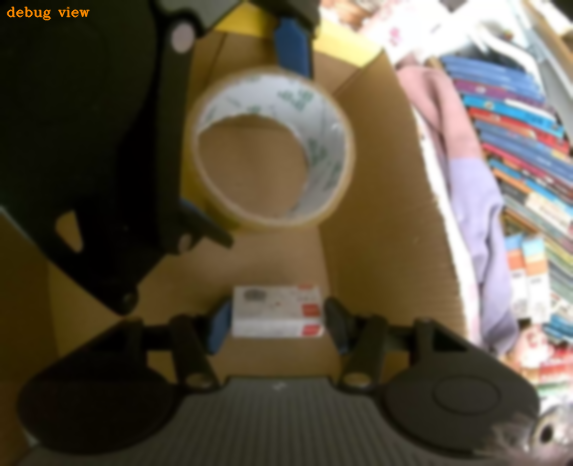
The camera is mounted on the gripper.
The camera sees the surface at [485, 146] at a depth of 38 cm.
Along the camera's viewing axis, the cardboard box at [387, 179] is 14 cm out.
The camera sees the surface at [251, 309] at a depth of 13 cm.
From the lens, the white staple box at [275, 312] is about 13 cm away.
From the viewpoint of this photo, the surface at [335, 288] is 19 cm away.
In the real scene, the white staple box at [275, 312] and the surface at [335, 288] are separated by 8 cm, point to point.
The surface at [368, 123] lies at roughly 15 cm from the camera.
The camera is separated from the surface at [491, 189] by 29 cm.
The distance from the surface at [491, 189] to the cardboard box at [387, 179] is 29 cm.
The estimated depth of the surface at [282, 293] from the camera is 14 cm.
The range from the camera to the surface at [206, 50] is 12 cm.
